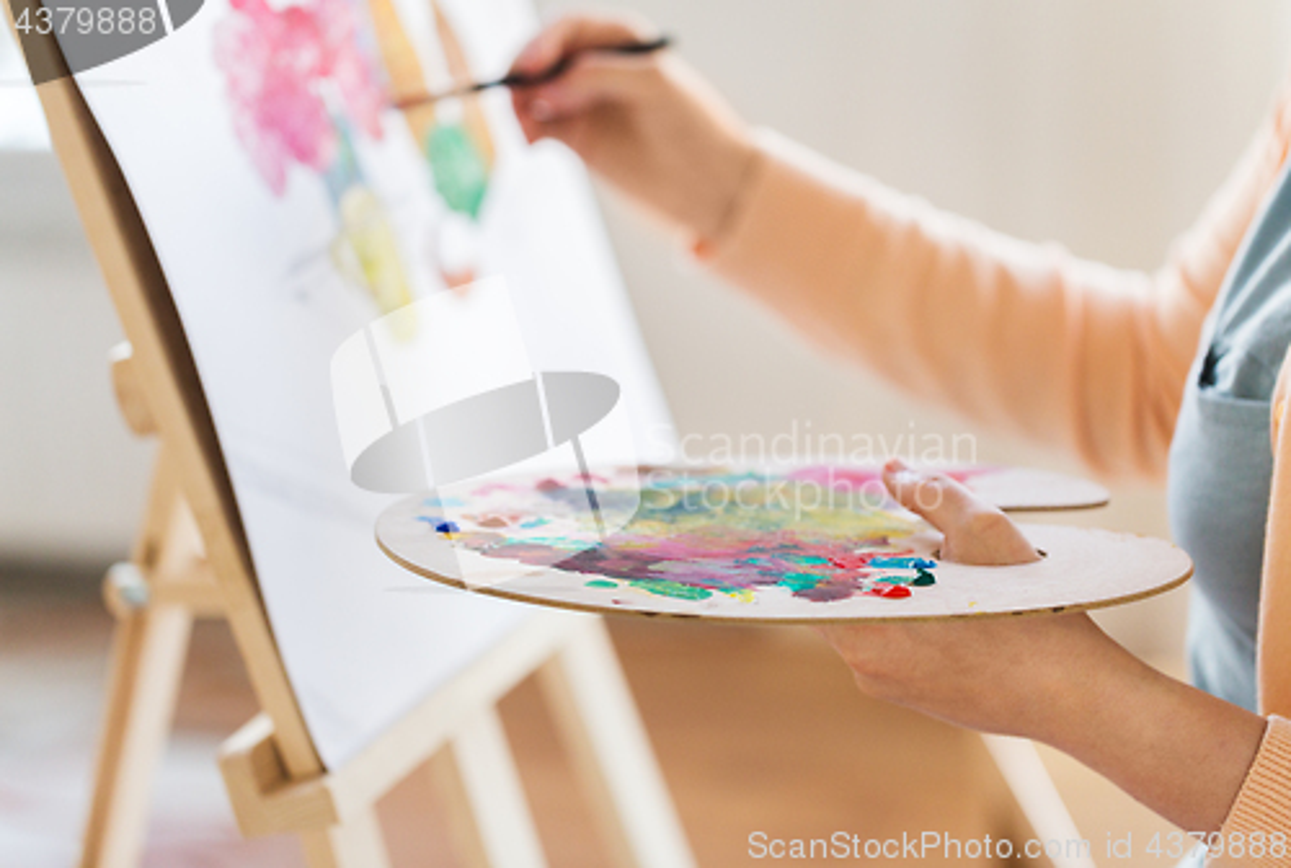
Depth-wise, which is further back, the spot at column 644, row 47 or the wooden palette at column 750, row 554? My answer is the spot at column 644, row 47.
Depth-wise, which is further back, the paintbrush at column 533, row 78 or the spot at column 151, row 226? My answer is the paintbrush at column 533, row 78.
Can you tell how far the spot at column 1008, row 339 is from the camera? The spot at column 1008, row 339 sits about 34.9 in away.
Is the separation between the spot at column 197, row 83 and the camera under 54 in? Yep
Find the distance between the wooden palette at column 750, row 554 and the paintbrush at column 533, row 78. Around 15.0 in, point to point.
